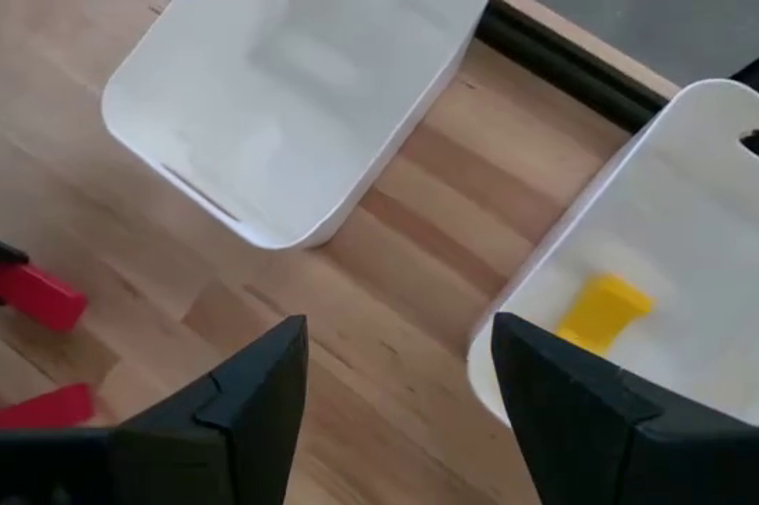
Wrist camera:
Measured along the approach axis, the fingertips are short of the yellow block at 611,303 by 14.6 centimetres.
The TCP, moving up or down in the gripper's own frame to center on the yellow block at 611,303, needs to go 6.5 centimetres down.
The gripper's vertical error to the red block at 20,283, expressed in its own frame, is 6.8 centimetres down.
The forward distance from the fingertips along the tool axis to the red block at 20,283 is 17.9 centimetres.
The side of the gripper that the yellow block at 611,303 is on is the right.
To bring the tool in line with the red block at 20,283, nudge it left.
